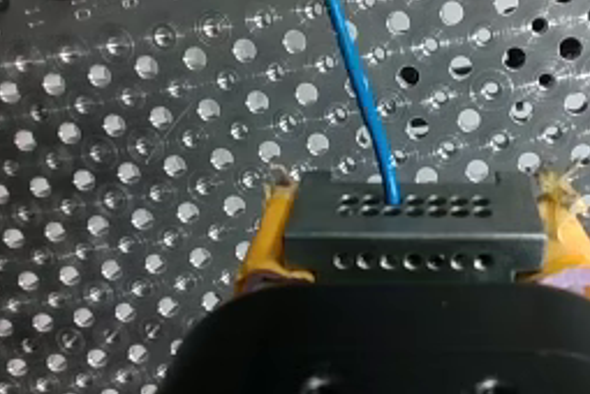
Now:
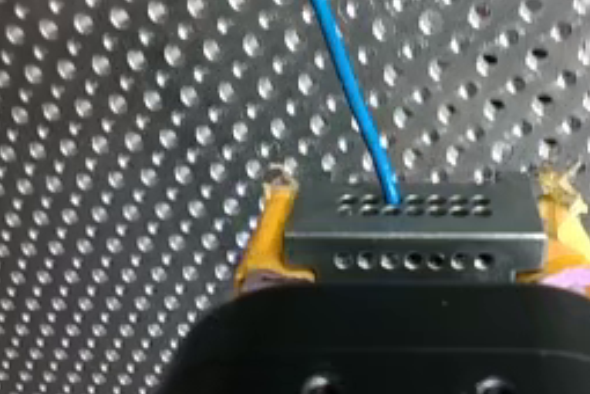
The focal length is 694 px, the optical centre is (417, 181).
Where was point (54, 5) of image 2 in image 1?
out of view
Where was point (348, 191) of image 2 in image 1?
on the gripper
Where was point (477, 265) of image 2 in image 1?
moved
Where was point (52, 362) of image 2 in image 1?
out of view
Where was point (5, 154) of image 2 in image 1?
out of view
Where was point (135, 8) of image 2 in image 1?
out of view
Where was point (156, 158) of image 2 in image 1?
out of view
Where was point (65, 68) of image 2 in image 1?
out of view
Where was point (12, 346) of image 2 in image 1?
out of view
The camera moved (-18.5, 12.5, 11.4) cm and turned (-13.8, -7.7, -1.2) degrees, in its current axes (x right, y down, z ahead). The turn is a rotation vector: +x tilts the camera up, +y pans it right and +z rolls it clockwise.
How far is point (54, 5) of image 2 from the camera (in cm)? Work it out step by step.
Same point in image 1: out of view, so can't triangulate
Estimated depth ≈ 32.1 cm
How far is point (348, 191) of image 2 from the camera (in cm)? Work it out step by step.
Same point in image 1: it moves with the camera, so can't triangulate
Estimated depth ≈ 11.9 cm
